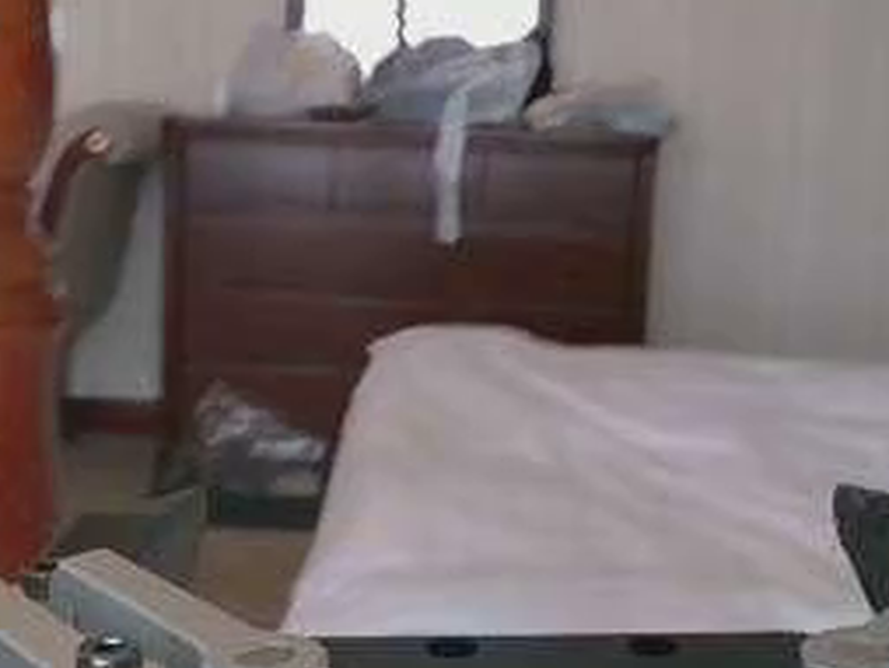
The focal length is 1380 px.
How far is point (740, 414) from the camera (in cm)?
146.9
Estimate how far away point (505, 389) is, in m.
1.52
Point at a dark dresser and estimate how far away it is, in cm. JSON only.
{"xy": [299, 225], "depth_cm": 327.3}
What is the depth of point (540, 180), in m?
3.27
